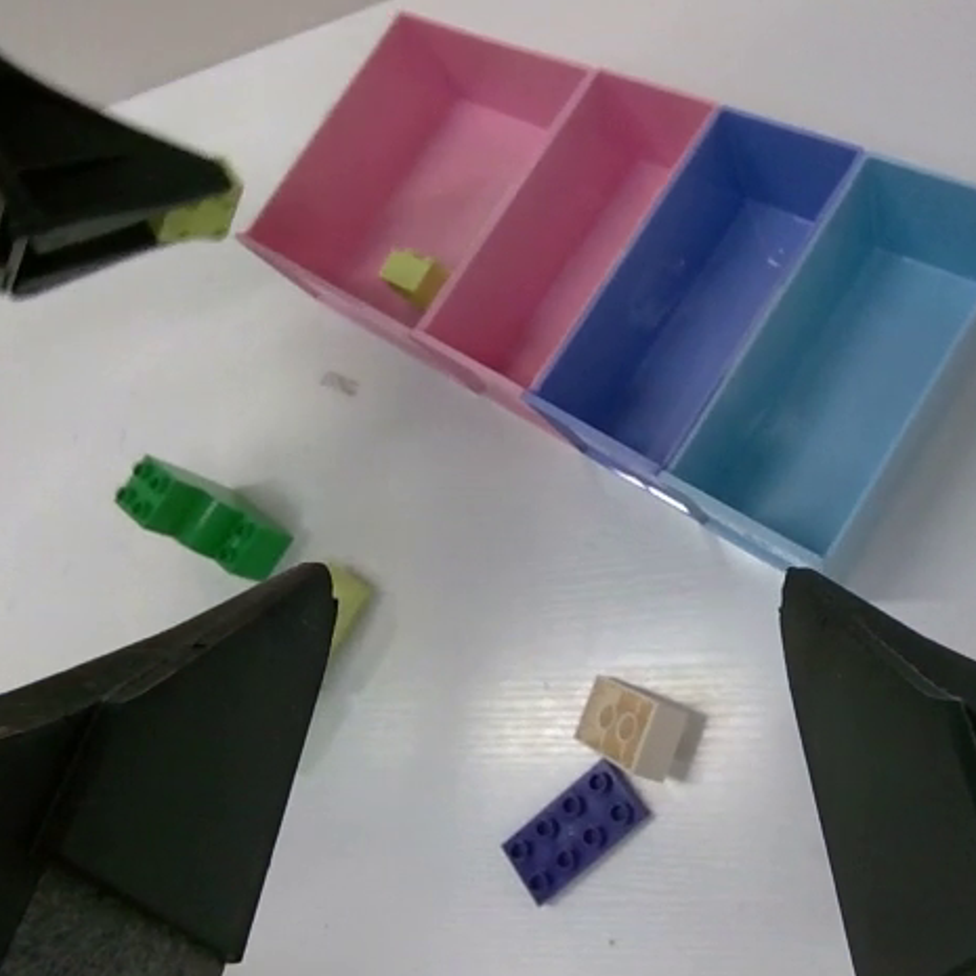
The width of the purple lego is 31 mm.
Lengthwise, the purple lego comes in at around 64 mm.
